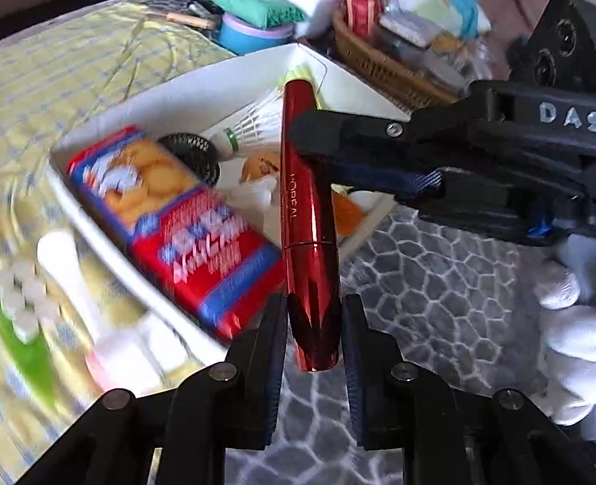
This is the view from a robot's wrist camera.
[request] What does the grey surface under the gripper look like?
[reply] It is dark grey with a lighter, net-like pattern of irregular cells.
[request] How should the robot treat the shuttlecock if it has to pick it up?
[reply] Grip it gently by its firm base so the delicate skirt isn't crushed.
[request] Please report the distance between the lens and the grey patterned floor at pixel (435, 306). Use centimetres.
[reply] 32.0
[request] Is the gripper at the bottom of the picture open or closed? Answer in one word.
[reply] Open
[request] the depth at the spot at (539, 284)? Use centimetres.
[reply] 12.3
